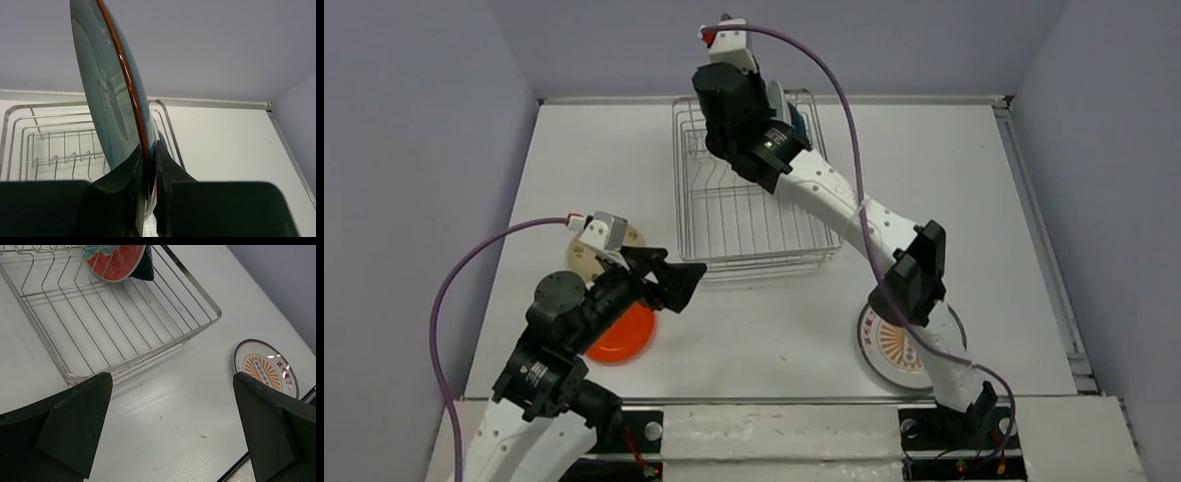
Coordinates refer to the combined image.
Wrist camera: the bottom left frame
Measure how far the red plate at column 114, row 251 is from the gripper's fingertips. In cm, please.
approximately 36.2 centimetres
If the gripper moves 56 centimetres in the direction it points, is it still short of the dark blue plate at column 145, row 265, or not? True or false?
false
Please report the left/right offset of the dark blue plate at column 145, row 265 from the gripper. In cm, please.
left: 6.6 centimetres
